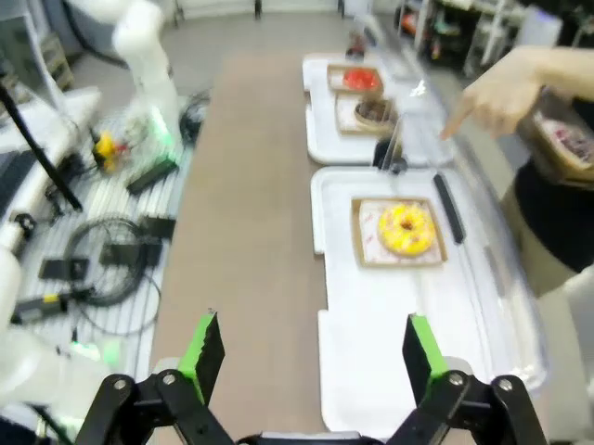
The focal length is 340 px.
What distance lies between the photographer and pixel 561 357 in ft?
3.972

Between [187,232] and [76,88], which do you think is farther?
[76,88]

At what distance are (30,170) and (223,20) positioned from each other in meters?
3.591

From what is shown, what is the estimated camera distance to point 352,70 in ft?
2.747

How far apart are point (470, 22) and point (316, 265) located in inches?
127.09

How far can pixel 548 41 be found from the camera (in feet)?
7.185

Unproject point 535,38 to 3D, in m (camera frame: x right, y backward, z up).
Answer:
(2.276, -2.263, 1.843)

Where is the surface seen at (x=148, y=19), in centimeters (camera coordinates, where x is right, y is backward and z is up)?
(-37.5, -66.7, 52.7)

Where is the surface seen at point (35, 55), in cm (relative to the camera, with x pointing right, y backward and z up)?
(-70.2, -60.6, 46.8)

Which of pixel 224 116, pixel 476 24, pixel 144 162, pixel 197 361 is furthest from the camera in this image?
pixel 476 24

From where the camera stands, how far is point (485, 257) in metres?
0.516

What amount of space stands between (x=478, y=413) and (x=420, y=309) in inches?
16.38

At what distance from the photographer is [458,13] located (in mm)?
2439

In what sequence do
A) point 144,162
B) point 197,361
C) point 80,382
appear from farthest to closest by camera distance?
point 144,162 > point 80,382 > point 197,361

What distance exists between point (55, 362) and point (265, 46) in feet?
10.590

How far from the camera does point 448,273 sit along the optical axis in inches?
19.98

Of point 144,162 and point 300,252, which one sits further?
point 144,162

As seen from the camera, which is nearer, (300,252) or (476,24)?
(300,252)

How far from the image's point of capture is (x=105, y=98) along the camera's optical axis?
2464mm

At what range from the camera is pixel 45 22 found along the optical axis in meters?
2.730

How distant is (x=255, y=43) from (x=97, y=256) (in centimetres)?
300.2

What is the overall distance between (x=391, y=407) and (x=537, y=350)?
20.4 cm

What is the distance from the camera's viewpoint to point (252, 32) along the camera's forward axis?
3183 mm
